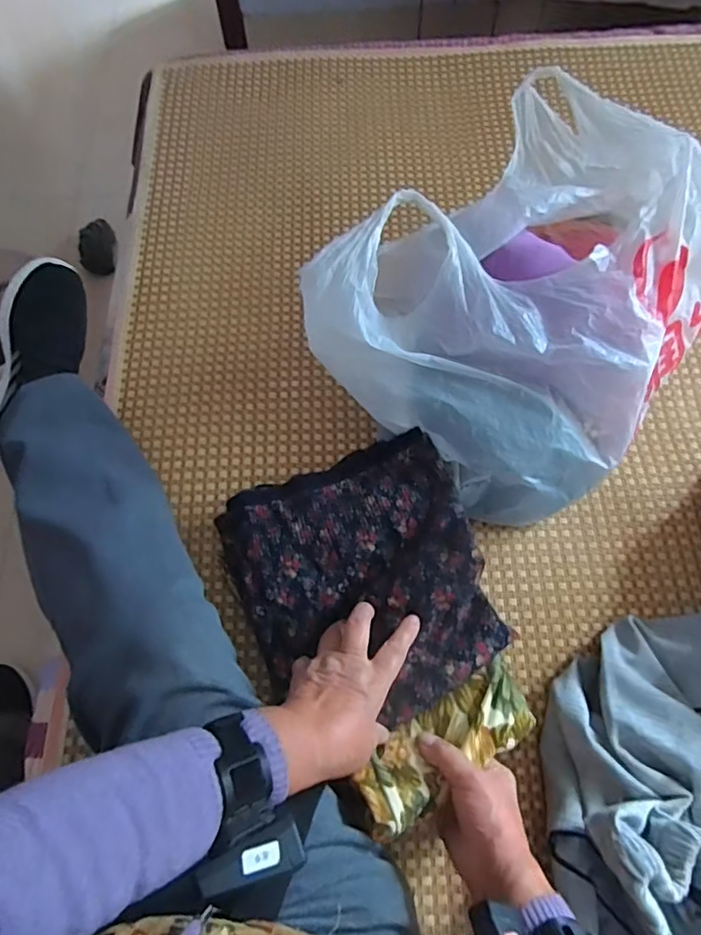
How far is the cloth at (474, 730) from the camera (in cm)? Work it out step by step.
Edge pixels: (367, 819), (525, 696)
Real size ≈ 17.7 cm
Apparent size = sqrt((525 - 367)^2 + (819 - 696)^2) = 200 px
Focal length ≈ 560 px
Depth = focal length * real size / apparent size = 560 * 17.7 / 200 = 49.6 cm
